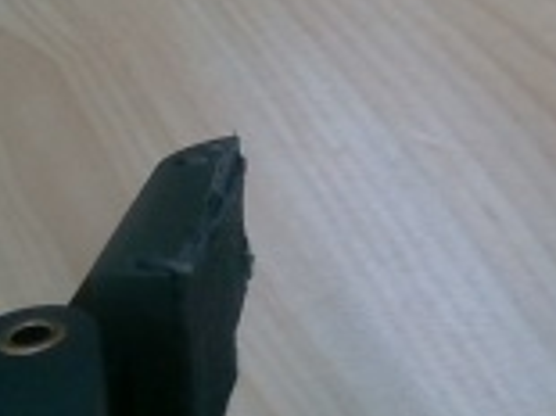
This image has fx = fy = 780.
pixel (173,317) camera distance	75 mm
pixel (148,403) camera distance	78 mm
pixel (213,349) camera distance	84 mm
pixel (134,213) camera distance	86 mm
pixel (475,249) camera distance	179 mm
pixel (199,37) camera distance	223 mm
